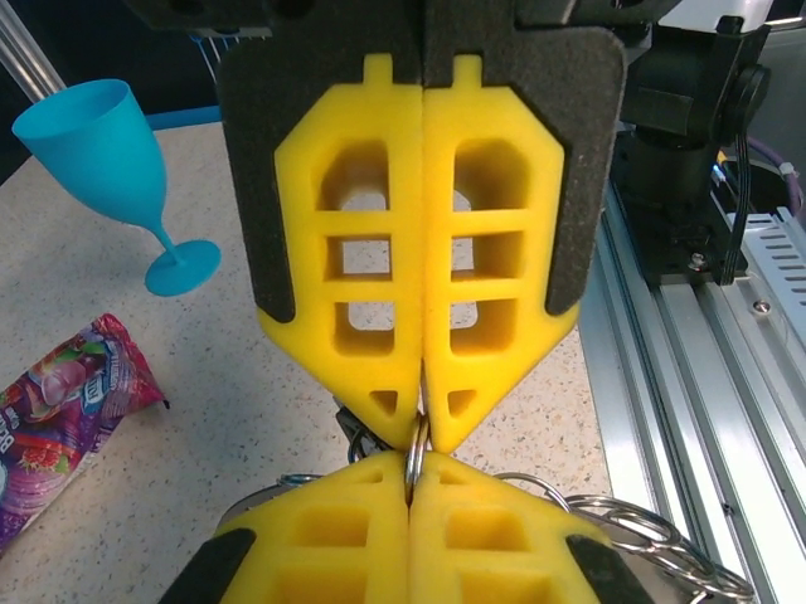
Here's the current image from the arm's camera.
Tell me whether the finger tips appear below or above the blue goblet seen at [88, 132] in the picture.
below
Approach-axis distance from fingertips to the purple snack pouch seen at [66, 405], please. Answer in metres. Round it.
0.18 metres
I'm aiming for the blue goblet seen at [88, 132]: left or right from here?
left
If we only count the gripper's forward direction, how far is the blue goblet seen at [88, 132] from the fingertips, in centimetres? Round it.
27 centimetres
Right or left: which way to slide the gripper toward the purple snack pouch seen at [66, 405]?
left
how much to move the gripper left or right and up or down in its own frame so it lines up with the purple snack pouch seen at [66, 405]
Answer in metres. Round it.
left 0.23 metres and down 0.14 metres
